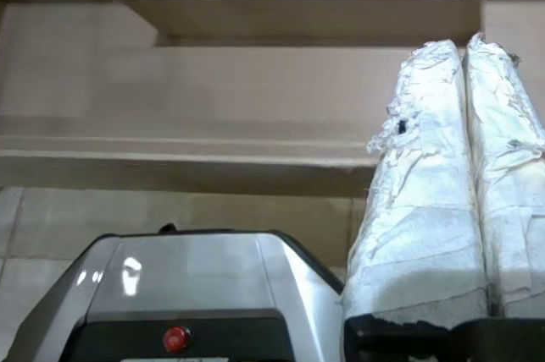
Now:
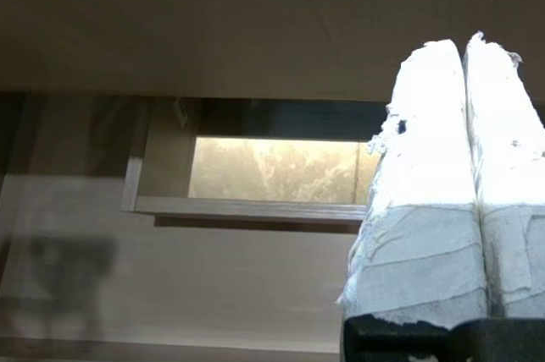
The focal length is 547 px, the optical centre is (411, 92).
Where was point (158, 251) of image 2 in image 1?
[159, 69]
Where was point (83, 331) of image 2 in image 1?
hidden
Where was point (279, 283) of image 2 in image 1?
[281, 96]
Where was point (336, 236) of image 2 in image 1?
[340, 50]
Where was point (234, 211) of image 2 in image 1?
out of view
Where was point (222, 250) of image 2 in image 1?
[224, 67]
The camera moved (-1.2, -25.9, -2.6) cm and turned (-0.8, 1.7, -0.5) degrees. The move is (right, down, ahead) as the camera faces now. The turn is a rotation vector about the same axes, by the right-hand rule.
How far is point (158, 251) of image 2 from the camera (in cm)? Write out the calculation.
In image 1: (159, 69)
Lens distortion: small
Corrected for the turn = (159, 69) rotated by (0.8, -1.7, 0.5) degrees = (139, 59)
Parallax in y = 59 - 251 = -192 px
Pixels from centre = 59 - 92 = -33 px
Depth = (focal length * move down - pixels from centre * move ahead) / parallax = (547 * (-25.9) - (-33) * (-2.6)) / (-192) = (-14167.3 - 85.8) / (-192) = -14253.1 / (-192) = 74.2 cm
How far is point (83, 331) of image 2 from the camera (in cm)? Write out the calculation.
In image 1: hidden, so can't triangulate
Depth ~ 71.6 cm
